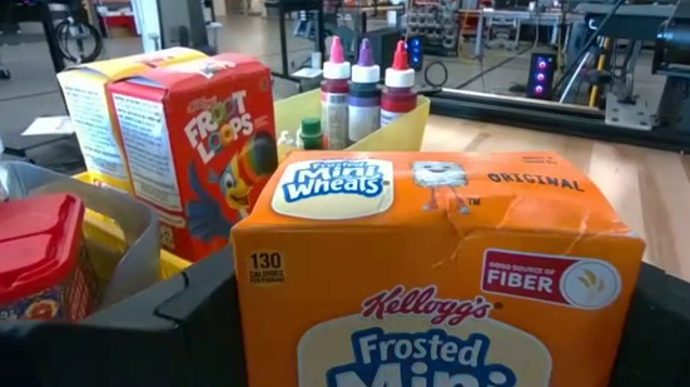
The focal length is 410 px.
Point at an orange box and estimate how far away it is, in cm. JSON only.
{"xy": [438, 266], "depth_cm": 6.9}
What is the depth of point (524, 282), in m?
0.070
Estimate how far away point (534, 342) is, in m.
0.073
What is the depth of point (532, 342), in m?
0.073
